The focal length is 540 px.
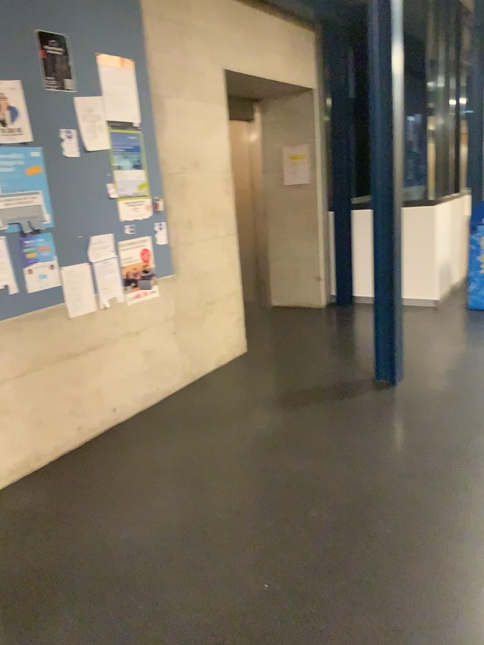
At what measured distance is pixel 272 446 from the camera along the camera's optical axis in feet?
9.91

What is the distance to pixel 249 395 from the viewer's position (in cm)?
375

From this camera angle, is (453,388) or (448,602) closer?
(448,602)

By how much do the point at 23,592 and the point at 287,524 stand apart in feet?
3.54

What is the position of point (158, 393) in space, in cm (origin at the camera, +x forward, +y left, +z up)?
(375, 57, -54)

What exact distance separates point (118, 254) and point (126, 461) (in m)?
1.26

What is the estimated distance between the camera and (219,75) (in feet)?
13.3

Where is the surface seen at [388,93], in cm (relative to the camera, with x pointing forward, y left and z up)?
(333, -91, 138)

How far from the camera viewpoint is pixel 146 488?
268 centimetres

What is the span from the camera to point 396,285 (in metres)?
3.54

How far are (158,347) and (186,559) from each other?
178 centimetres

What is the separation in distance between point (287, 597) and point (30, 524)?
1.25 metres

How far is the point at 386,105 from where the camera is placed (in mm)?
3344

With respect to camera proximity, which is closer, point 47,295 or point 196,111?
point 47,295

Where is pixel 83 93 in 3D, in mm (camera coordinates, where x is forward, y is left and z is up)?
(3043, 894, 1260)

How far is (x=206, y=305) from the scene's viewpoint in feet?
13.7

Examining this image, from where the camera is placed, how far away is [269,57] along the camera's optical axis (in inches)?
183

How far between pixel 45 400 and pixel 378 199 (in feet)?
7.71

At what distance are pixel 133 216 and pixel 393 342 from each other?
6.27ft

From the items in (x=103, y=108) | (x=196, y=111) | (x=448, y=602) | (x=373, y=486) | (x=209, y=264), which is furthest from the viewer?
(x=209, y=264)

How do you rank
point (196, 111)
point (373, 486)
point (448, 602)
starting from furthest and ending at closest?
1. point (196, 111)
2. point (373, 486)
3. point (448, 602)

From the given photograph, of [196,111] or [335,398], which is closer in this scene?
[335,398]

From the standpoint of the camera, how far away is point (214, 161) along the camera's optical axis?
13.5 feet
